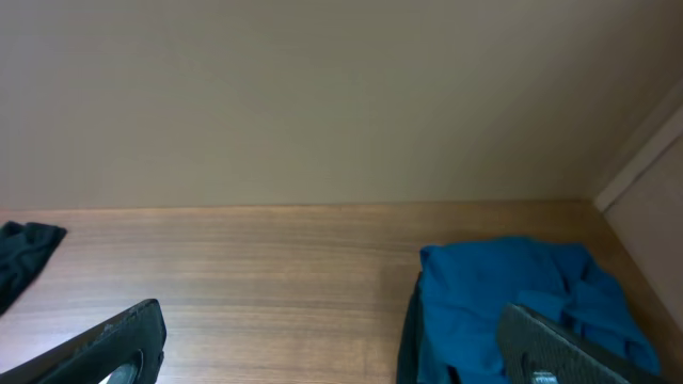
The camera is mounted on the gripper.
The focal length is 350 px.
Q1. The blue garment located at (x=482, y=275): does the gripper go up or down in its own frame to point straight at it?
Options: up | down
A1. down

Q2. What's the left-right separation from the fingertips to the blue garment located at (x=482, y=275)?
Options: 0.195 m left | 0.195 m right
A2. 0.195 m right

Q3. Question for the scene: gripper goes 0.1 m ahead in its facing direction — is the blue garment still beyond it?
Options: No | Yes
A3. Yes

